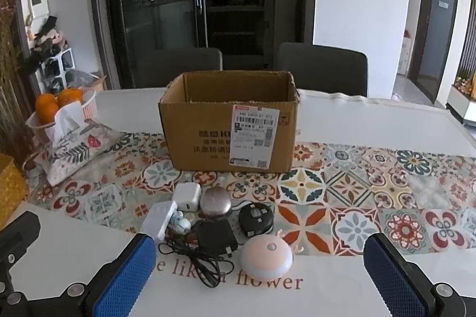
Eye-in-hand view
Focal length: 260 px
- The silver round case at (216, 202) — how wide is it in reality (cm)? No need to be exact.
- It measures about 5cm.
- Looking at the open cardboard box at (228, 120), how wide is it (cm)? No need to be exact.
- 23cm, roughly.
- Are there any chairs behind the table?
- Yes, there are dark chairs on the far side of the table.
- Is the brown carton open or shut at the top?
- Open at the top
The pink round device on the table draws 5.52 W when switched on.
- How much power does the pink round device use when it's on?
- It uses 5.52 W when switched on.
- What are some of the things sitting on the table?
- Cardboard box, oranges in a basket, small gadgets, black cable
